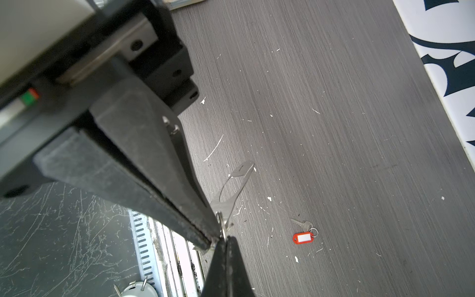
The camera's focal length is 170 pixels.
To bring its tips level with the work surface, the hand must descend 30.1 centimeters.
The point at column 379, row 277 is 0.0 centimeters above the work surface.
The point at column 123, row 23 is 34.1 centimeters above the work surface.
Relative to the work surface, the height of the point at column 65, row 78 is 33.8 centimeters.
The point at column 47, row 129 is 33.9 centimeters above the work surface.
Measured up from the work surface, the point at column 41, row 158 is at 33.7 centimeters.
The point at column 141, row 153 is 33.2 centimeters above the work surface.
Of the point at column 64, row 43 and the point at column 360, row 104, the point at column 64, row 43 is higher.
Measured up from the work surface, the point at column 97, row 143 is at 33.6 centimeters.
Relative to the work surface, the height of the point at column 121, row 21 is 34.2 centimeters.
